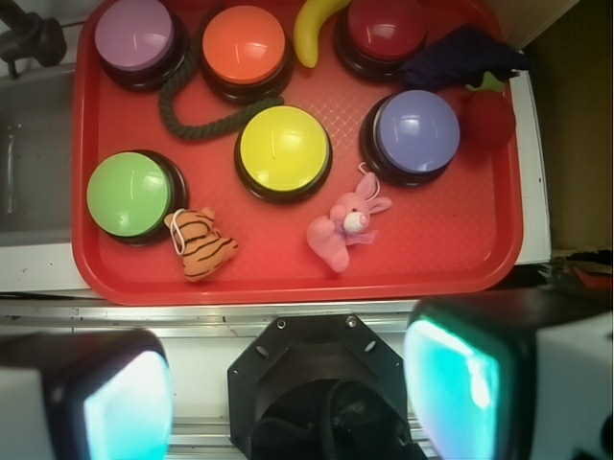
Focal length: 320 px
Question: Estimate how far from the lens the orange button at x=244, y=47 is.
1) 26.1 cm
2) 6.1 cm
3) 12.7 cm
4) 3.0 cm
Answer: 1) 26.1 cm

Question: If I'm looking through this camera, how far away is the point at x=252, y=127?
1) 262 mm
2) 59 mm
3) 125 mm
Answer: 1) 262 mm

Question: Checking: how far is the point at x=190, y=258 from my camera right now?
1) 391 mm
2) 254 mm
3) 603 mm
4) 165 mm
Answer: 2) 254 mm

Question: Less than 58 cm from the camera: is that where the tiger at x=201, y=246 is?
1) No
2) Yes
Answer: 2) Yes

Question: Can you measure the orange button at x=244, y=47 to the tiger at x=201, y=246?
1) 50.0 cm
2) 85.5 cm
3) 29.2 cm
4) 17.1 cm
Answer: 4) 17.1 cm

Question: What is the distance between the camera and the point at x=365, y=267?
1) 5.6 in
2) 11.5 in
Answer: 2) 11.5 in

